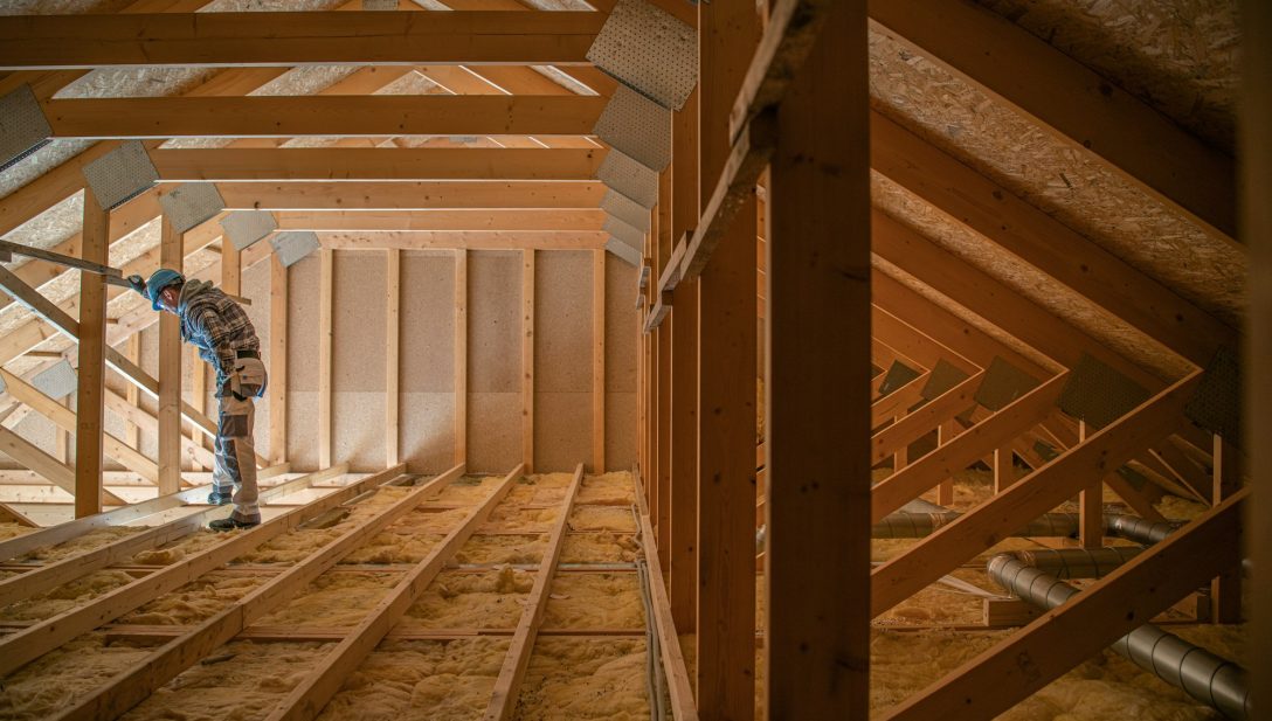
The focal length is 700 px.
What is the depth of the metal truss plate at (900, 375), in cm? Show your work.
Endpoints: (880, 395), (920, 371)
Physical size: about 38.0 cm
Size in pixels = sqrt((920 - 880)^2 + (395 - 371)^2) = 47 px
Distance from the camera = focal length * physical size / size in pixels = 700 * 38.0 / 47 = 566.0 cm
